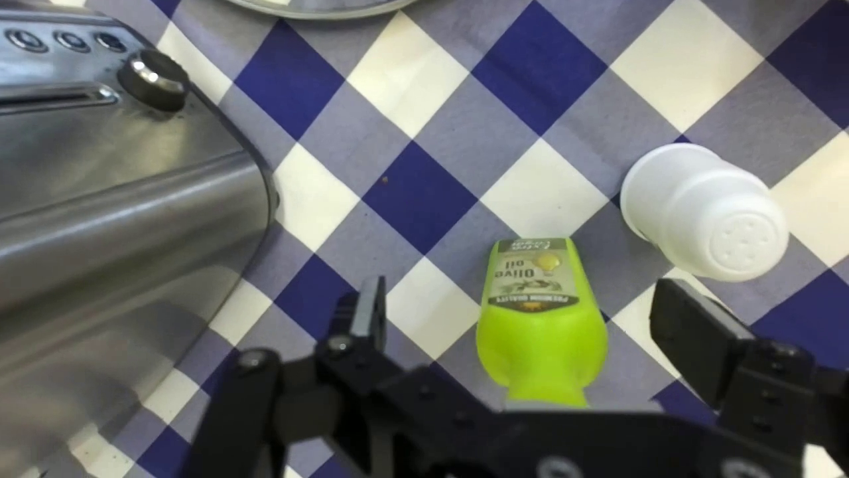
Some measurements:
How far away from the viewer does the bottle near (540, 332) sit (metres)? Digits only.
0.150
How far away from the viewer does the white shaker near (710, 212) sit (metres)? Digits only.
0.153
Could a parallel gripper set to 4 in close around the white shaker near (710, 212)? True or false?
true
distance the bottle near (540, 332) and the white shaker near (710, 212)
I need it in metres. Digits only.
0.066
